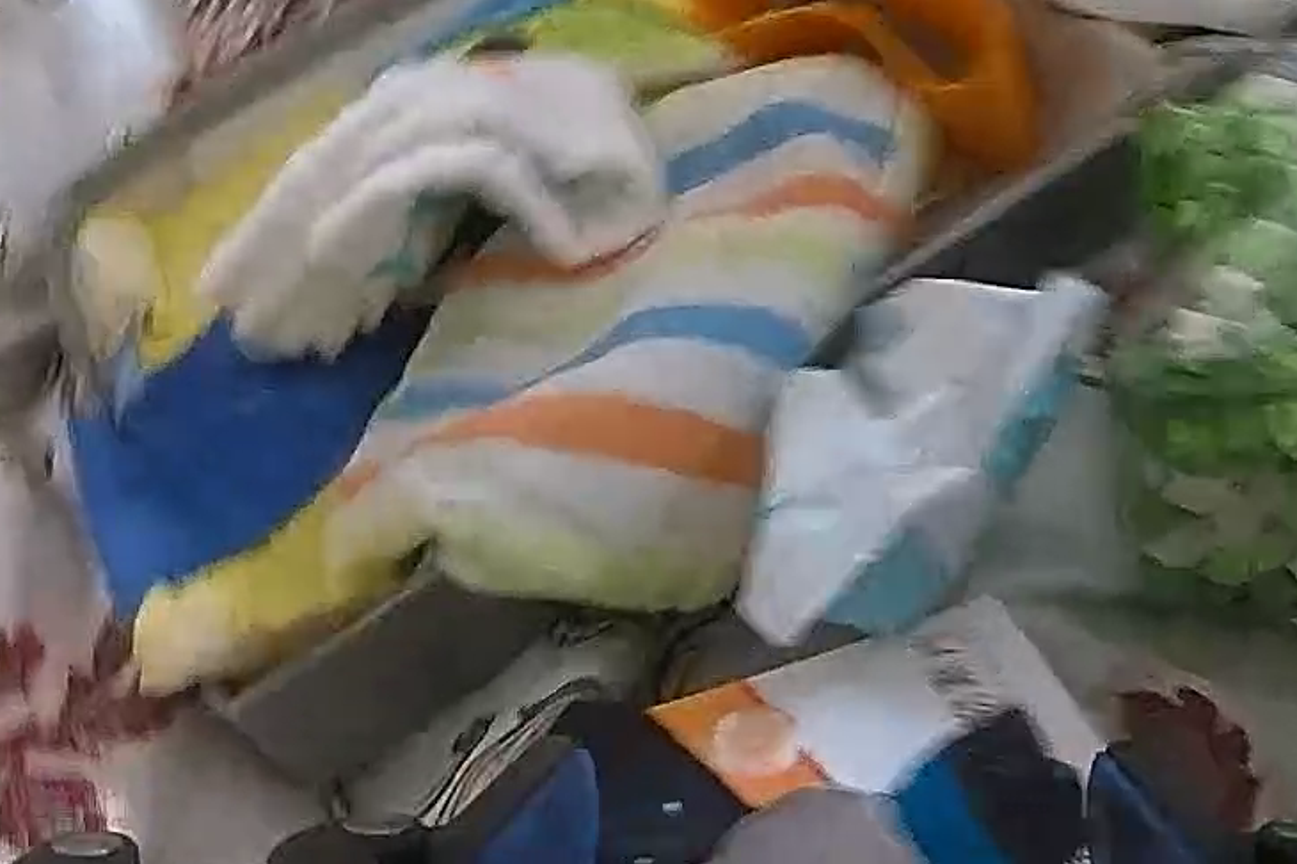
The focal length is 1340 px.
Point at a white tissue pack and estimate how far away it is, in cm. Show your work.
Location: (917, 432)
Opposite edges: (791, 381), (1004, 506)
Size in pixels = sqrt((1004 - 791)^2 + (506 - 381)^2) = 247 px
Physical size ≈ 4.1 cm
Depth = focal length * physical size / size in pixels = 1340 * 4.1 / 247 = 22.2 cm
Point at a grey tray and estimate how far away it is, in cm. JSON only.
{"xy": [402, 667], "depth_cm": 24.4}
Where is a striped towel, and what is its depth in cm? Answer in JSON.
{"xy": [633, 361], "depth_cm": 23.6}
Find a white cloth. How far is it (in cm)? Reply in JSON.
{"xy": [455, 184], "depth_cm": 27.4}
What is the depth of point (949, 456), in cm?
20.7
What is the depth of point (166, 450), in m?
0.291
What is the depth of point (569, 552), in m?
0.225
